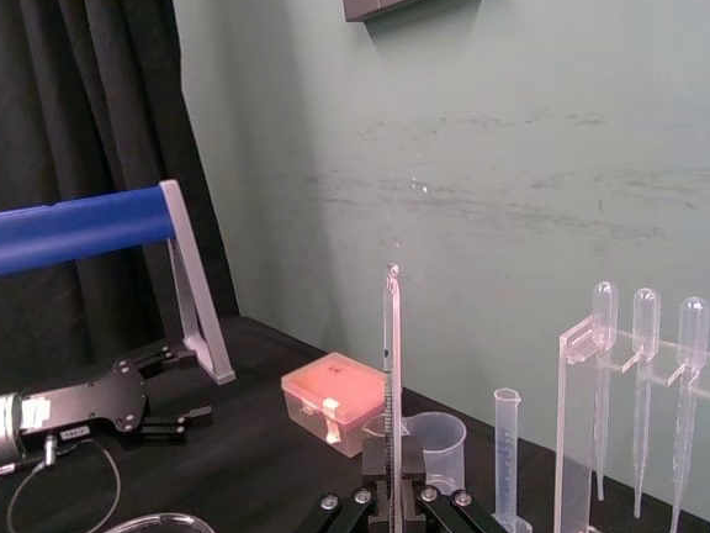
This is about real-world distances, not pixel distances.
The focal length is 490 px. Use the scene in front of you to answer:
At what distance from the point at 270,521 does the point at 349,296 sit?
28.02 inches

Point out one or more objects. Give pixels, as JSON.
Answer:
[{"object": "thermometer", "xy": [390, 380]}]

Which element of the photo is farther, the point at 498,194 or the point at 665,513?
the point at 498,194

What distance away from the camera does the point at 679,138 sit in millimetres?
535

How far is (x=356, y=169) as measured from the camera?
0.971 m

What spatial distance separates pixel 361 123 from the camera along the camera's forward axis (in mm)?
925

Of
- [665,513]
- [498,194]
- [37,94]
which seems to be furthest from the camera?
[37,94]

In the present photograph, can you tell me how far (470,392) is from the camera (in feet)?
2.964

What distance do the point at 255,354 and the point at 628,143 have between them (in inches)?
22.98

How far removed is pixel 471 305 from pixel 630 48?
0.445 m

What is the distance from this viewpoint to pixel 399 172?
88.3 cm

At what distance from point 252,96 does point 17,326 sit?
76.1 centimetres

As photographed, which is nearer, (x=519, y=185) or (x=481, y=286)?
(x=519, y=185)

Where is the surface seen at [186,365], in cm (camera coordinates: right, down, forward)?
(-17.0, 10.1, 49.1)

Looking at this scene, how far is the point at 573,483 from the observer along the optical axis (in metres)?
0.331

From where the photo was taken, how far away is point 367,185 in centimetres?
96.1

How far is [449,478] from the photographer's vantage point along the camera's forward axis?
400 millimetres

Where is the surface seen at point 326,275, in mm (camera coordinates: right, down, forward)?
(-69, 23, 1170)
